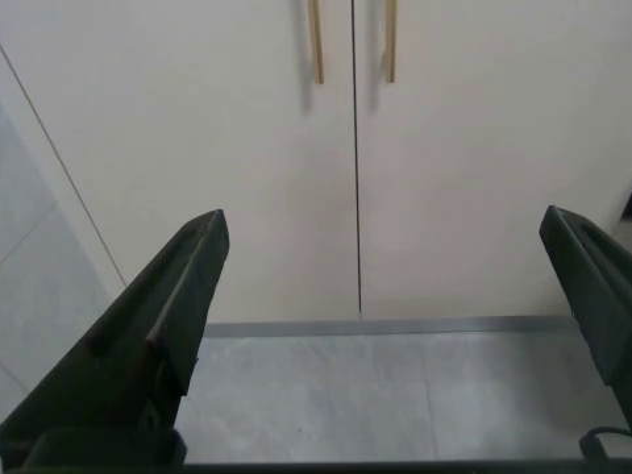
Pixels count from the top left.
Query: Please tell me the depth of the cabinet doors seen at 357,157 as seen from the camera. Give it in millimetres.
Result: 585
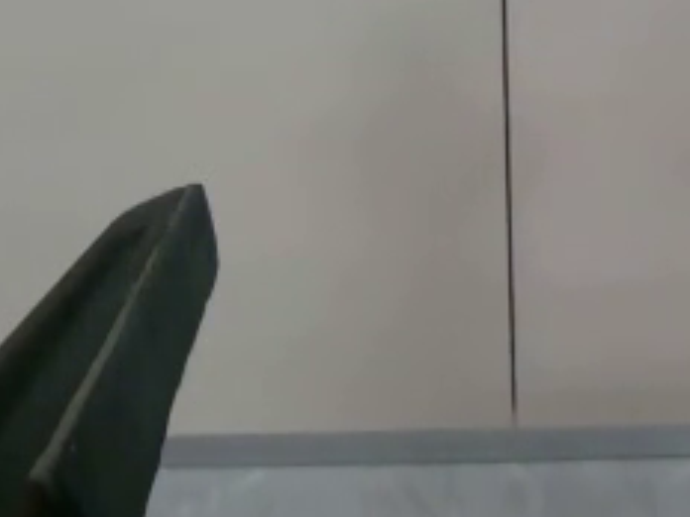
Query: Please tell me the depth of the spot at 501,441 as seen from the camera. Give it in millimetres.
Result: 873
